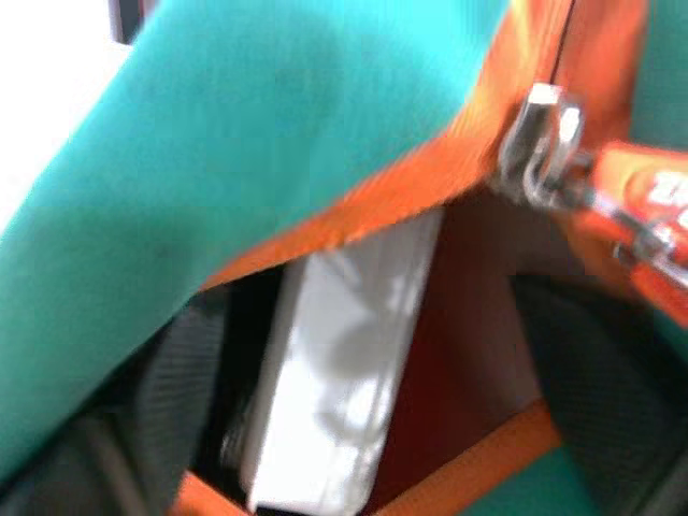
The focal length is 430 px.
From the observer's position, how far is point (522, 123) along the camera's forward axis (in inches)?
2.49

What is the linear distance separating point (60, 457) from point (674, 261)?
0.085 m

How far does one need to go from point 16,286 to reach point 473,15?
7.0 centimetres

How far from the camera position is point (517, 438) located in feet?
0.281

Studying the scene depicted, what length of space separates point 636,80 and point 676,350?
4.1 cm

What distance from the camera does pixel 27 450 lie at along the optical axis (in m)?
0.057

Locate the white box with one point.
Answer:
(344, 366)

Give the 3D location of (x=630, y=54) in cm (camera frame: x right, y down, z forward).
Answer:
(4.1, -3.0, 6.0)

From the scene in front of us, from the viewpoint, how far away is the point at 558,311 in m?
0.083

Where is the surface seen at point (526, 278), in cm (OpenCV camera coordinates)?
(4.0, 0.4, 9.4)

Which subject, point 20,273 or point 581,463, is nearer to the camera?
point 20,273

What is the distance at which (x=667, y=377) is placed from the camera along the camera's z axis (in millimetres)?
63

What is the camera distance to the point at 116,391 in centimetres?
5.9

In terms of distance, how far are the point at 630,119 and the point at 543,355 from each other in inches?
1.90

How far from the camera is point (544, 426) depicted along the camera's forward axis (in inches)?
3.31

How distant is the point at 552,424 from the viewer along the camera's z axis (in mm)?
83
